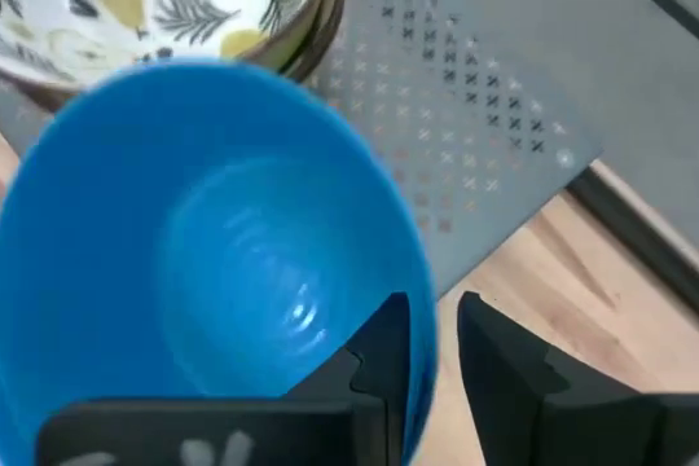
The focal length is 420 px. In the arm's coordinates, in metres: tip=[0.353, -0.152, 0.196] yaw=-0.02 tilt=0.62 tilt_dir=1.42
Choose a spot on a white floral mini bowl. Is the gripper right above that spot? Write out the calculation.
White floral mini bowl: pixel (56, 44)
Going straight down, the gripper lands at: (401, 322)
Offset right in the picture ~ -0.122 m
Offset up in the picture ~ 0.088 m
Picture right, in the arm's axes = (cos(yaw), sin(yaw)) = (cos(-0.02), sin(-0.02)) = (1.000, -0.020)
Picture up, in the arm's axes = (-sin(yaw), cos(yaw)) = (0.020, 1.000)
Move = offset right * picture right + offset up * picture up = -0.122 * (1.000, -0.020) + 0.088 * (0.020, 1.000) = (-0.120, 0.090) m
Goal = tip + move = (0.353, -0.152) + (-0.120, 0.090) = (0.233, -0.062) m
Length of the move = sqrt((-0.120)**2 + 0.090**2) = 0.150 m
Lined up (within 0.02 m)? 0.150 >= 0.02, so no
